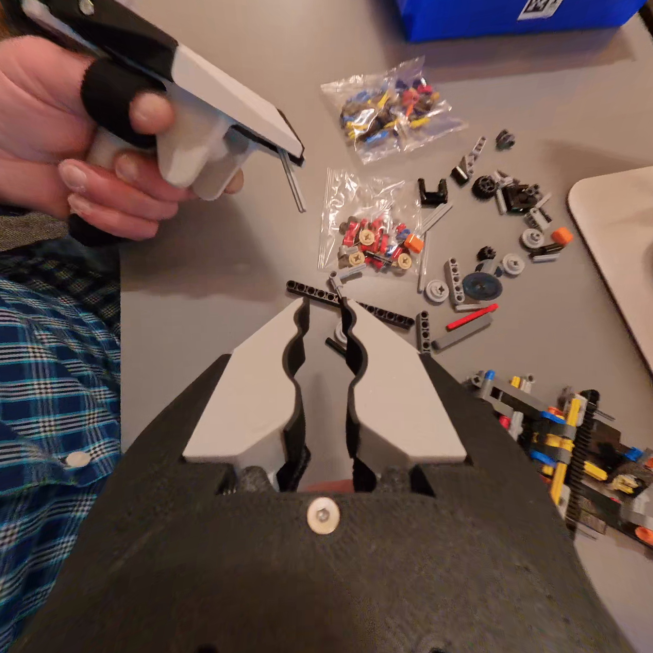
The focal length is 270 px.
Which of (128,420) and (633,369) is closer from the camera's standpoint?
(128,420)

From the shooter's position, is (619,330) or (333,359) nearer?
(333,359)

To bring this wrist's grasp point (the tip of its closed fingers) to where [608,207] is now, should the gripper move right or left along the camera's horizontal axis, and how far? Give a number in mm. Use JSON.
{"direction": "right", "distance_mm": 261}

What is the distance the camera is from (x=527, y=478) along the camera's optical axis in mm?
59

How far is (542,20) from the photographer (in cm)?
29.3

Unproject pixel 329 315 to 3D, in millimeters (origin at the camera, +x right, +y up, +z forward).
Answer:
(2, 9, 217)

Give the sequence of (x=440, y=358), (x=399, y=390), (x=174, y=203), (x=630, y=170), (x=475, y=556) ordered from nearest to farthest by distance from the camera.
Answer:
(x=475, y=556) → (x=399, y=390) → (x=174, y=203) → (x=440, y=358) → (x=630, y=170)

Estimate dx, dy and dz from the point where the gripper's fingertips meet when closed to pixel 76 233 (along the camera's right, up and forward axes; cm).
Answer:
(-16.5, 4.6, 2.8)

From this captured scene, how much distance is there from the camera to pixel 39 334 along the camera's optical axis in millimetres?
164

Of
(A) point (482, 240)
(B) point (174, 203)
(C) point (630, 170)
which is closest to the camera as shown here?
(B) point (174, 203)

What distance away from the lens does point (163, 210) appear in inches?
7.25

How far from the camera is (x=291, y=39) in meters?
0.281

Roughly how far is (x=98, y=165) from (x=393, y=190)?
0.209 metres

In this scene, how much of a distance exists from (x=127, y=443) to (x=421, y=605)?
21.1 cm

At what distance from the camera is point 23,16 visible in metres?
0.147

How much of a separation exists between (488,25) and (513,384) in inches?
14.51

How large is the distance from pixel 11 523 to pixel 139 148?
0.196m

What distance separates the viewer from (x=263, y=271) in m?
0.221

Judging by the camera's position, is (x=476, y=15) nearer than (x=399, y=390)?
No

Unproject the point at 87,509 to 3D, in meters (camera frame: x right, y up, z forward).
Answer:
(-0.135, -0.103, 0.154)

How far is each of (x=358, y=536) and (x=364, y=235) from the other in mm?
208

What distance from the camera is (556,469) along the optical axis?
0.176 metres

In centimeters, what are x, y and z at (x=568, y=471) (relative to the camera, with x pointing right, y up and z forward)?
(16.1, -9.6, 18.2)

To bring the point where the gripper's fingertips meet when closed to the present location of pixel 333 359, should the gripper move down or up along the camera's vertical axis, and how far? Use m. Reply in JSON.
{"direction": "down", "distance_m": 0.040}

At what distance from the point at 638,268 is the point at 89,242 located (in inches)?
17.24

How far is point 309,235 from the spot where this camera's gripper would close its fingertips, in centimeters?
10.1

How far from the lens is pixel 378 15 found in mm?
297
